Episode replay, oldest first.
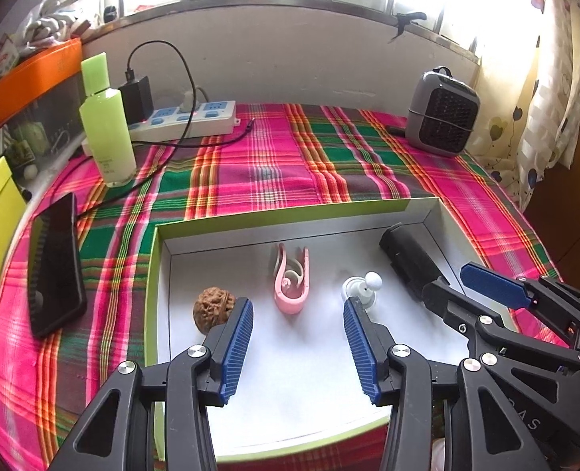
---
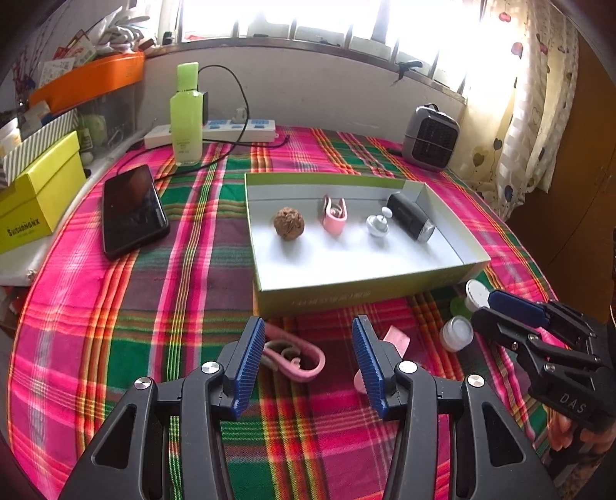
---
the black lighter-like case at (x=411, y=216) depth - 0.244 metres
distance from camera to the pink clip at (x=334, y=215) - 0.236 metres
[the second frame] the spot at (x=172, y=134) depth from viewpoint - 0.255 metres
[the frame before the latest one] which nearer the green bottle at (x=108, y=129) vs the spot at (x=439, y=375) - the spot at (x=439, y=375)
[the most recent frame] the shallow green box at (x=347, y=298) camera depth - 0.165 metres
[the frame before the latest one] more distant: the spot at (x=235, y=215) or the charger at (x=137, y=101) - the charger at (x=137, y=101)
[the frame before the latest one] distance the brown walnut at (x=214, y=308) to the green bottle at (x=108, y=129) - 0.214 metres
